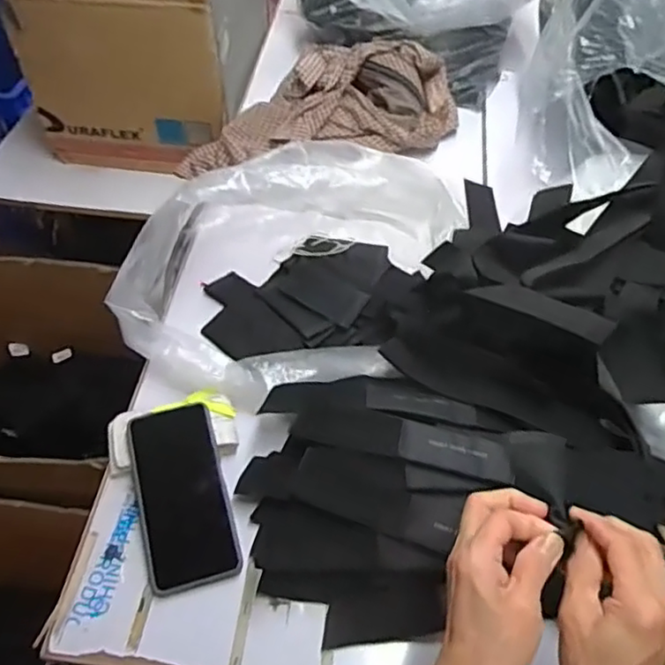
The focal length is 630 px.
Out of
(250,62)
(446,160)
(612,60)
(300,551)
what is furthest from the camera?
(250,62)

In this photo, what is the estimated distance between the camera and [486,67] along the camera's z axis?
1033 mm

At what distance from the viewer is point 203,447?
58.7 cm

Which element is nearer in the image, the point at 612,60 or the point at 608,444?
the point at 608,444

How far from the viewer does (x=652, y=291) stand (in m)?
0.591

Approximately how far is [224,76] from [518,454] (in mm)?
721

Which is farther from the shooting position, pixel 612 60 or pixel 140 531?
pixel 612 60

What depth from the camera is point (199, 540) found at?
21.77 inches

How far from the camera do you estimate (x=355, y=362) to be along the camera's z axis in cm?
64.9

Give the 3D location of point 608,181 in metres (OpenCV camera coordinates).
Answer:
(0.306, -0.168, 0.700)

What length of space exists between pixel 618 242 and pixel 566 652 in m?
0.395

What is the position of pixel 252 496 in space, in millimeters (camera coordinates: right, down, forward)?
(-74, 152, 584)

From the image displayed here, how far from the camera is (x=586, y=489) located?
0.584 metres

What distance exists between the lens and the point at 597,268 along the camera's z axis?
614 mm

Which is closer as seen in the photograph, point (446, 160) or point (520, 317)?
point (520, 317)

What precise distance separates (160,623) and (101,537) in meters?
0.096

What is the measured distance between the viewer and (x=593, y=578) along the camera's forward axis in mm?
388

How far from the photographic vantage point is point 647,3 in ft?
2.216

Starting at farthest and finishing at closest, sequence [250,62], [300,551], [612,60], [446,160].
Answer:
[250,62], [446,160], [612,60], [300,551]

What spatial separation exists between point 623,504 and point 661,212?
275mm

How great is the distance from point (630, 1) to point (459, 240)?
1.013 feet

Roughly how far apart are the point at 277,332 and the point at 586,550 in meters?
0.409

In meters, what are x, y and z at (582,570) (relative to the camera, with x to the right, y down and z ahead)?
(0.156, 0.148, 0.392)
